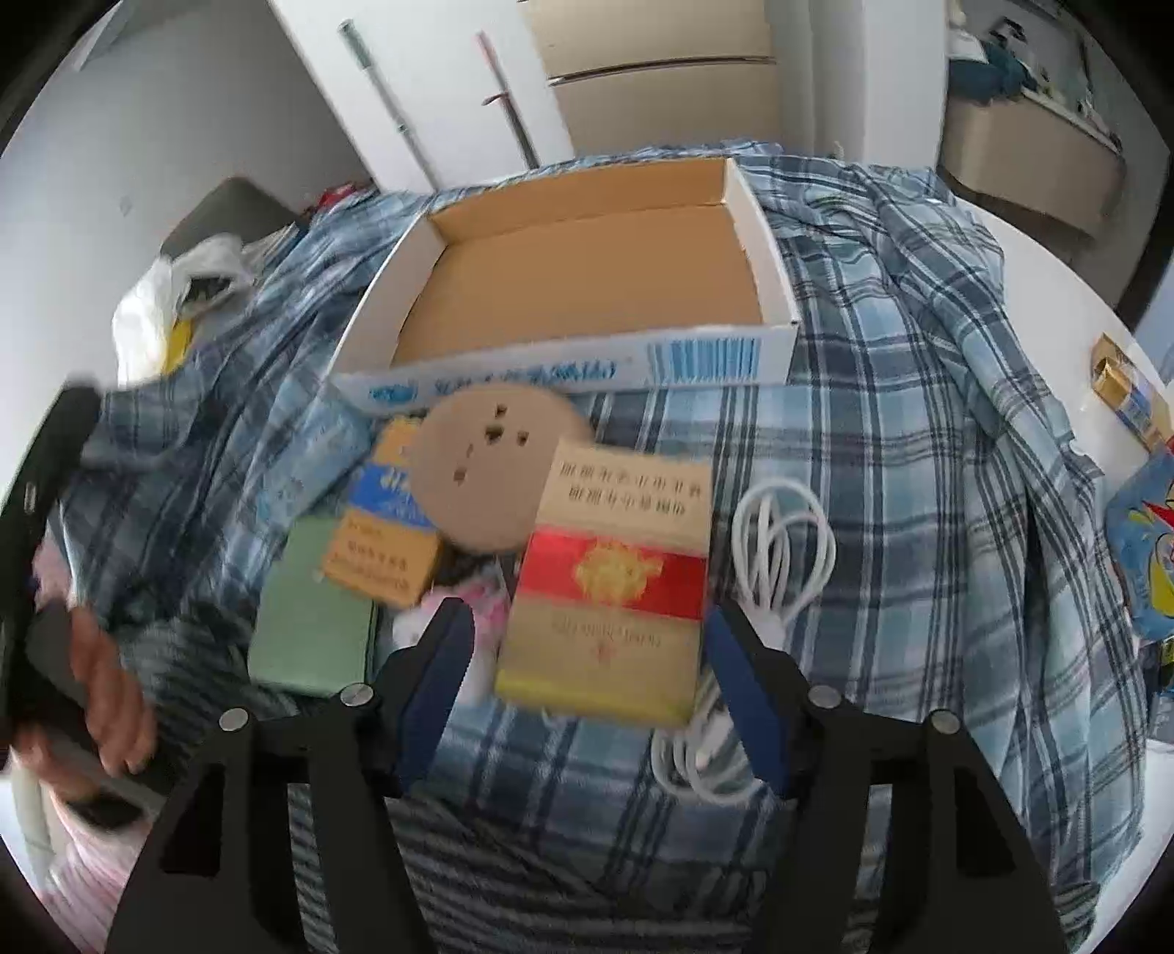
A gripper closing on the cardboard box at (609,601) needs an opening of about 2.0 inches.
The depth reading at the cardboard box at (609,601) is 4.6 inches.
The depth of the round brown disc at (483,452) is 7.3 inches.
